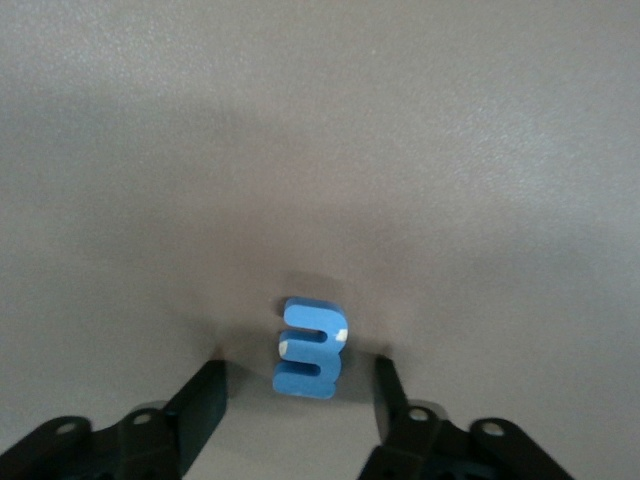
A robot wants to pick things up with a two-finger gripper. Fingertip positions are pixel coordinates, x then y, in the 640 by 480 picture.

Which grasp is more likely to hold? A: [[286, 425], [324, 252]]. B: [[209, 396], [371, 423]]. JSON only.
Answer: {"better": "A", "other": "misses"}

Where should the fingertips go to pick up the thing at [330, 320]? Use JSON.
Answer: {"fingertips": [[249, 335], [369, 354]]}

